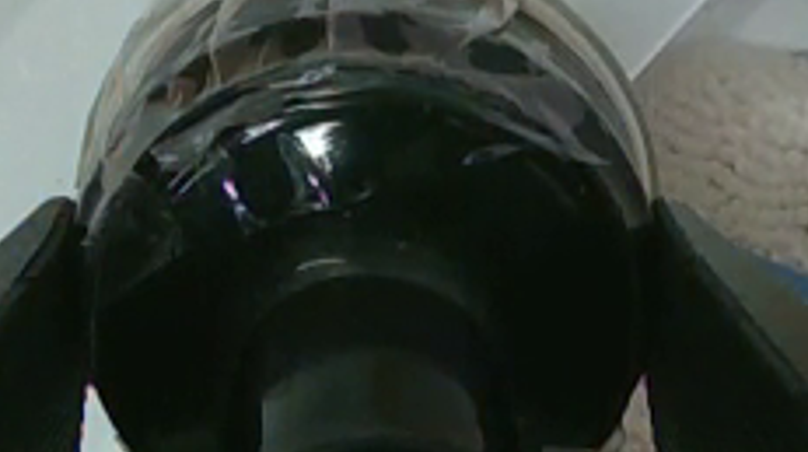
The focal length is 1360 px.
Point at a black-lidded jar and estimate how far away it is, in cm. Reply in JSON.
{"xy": [369, 159], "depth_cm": 11.3}
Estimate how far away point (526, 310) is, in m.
0.118
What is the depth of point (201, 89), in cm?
12.1
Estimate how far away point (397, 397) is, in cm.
9.7
